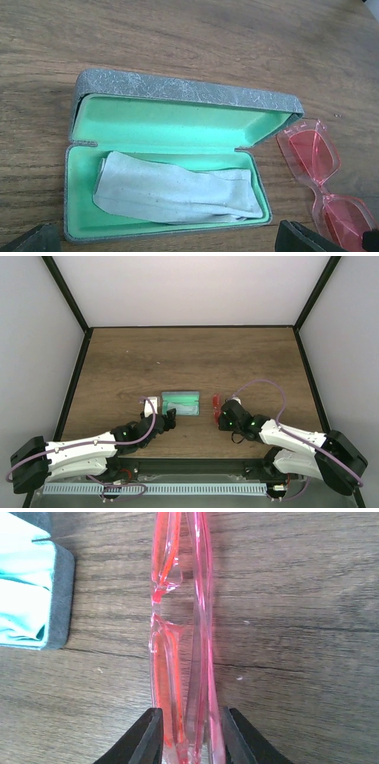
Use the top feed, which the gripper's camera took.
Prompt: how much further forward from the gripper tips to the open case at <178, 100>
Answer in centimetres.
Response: Looks like 7.6 centimetres.

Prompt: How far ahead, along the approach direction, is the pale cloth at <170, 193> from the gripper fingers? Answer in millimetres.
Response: I'd say 97 millimetres.

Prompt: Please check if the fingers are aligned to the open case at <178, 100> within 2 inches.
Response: Yes.

